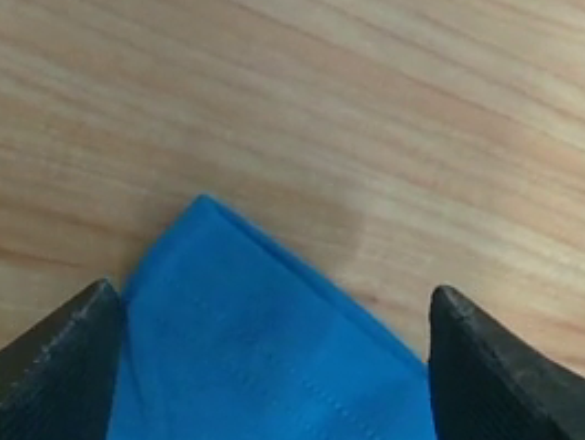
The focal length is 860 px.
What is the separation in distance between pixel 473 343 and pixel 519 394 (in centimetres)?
2.0

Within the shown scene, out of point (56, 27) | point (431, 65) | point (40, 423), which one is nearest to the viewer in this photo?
point (40, 423)

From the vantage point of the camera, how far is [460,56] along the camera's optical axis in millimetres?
170

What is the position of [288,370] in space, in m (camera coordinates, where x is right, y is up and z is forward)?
(-0.001, -0.029, 0.169)

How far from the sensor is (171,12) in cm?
14.8

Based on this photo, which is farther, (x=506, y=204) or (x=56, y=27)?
(x=506, y=204)

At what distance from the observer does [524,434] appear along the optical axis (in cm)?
9.3

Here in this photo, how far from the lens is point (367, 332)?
0.570 feet

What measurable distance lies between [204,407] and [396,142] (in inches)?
2.47

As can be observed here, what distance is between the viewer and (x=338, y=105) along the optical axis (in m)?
0.16

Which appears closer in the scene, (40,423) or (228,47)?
(40,423)

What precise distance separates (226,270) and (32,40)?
0.175ft

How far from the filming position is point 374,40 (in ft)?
0.53

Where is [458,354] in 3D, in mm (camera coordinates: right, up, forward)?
(24, -19, 125)

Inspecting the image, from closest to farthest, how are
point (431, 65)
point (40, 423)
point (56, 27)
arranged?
point (40, 423) → point (56, 27) → point (431, 65)

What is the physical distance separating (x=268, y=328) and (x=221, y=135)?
38mm

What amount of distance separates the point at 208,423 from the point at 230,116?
0.06 meters

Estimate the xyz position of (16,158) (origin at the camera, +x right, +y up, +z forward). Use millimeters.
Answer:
(-46, 10, 143)

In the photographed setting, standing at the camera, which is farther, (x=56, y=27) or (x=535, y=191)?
(x=535, y=191)

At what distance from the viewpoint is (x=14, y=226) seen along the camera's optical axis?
0.477ft

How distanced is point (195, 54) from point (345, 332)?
62mm

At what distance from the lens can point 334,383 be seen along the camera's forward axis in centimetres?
17.3

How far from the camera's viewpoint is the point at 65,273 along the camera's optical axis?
150 mm
